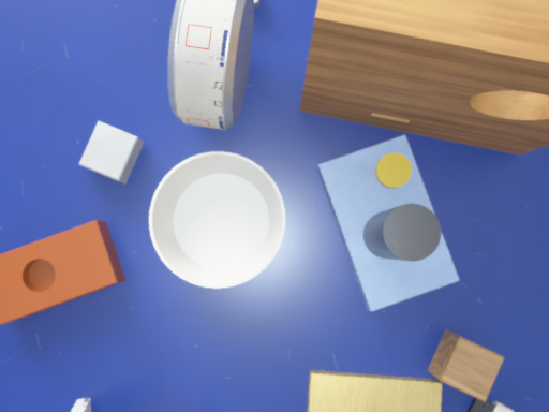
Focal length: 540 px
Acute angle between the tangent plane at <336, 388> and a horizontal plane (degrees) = 0 deg
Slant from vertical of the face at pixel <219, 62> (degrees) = 65 deg
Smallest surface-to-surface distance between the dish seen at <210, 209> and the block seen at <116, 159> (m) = 0.029 meters
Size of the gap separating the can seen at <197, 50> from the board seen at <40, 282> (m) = 0.080 meters
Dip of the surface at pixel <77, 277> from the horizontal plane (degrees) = 0 deg
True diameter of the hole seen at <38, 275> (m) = 0.020 meters
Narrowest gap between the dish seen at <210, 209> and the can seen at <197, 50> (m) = 0.013 meters
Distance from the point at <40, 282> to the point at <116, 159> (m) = 0.090 meters
